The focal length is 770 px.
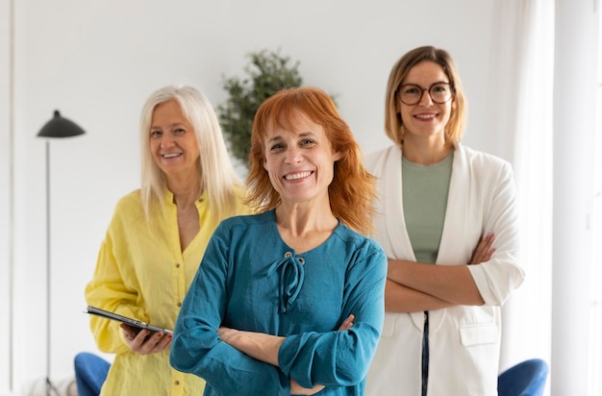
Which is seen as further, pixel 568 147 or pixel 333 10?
pixel 333 10

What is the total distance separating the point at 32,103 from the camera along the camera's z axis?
5332 mm

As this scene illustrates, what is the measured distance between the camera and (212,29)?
598 cm

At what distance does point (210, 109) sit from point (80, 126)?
3106 millimetres

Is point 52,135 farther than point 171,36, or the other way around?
point 171,36

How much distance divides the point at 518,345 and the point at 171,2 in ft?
11.8

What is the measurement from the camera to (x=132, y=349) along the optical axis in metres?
2.18

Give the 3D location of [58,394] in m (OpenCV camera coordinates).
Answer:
(-1.61, 1.30, 5.11)

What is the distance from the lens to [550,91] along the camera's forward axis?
384 centimetres

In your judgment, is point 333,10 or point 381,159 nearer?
point 381,159

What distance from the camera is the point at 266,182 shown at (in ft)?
5.85

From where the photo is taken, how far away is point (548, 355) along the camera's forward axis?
12.4 feet

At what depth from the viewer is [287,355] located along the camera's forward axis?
59.9 inches

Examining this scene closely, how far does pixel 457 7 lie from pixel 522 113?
46.9 inches

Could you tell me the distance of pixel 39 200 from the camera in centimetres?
533

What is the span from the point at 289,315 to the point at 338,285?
4.7 inches

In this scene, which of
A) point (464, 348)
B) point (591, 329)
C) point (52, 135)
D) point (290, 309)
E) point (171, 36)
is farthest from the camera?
point (171, 36)

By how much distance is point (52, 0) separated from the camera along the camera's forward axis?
5.43 meters

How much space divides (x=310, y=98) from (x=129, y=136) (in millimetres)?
4228

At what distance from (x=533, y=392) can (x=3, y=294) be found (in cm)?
365

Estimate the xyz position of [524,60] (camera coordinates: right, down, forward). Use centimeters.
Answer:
(117, -72, 404)

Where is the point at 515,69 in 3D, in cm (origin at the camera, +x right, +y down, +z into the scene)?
(115, -69, 414)

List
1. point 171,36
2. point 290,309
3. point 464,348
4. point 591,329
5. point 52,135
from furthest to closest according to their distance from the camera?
point 171,36 → point 52,135 → point 591,329 → point 464,348 → point 290,309
